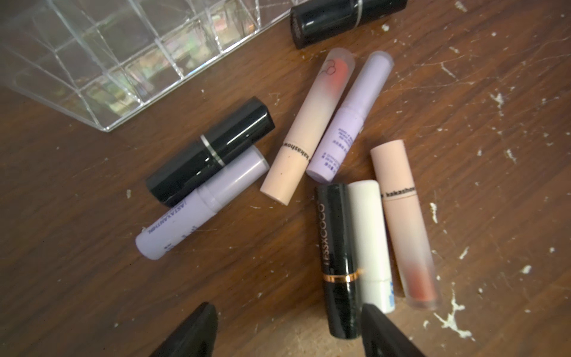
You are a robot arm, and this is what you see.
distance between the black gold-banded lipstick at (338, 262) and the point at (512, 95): 169 mm
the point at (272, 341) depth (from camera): 122 mm
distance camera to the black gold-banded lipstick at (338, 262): 111 mm
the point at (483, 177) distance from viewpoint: 137 mm
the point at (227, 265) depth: 125 mm
